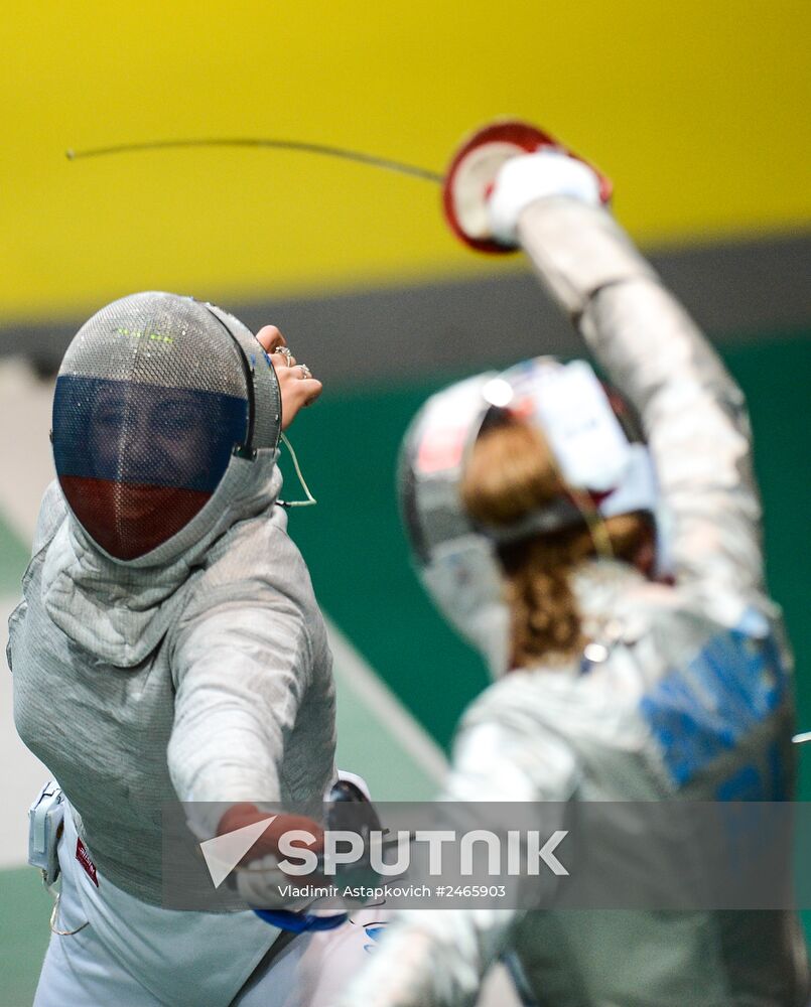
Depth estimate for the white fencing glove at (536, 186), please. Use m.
2.5 m.
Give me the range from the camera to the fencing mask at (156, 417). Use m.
2.5 m.
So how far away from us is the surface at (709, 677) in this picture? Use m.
2.1 m.
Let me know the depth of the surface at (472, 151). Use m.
2.7 m.
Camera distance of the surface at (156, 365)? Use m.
2.5 m.
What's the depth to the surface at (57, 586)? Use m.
2.6 m.
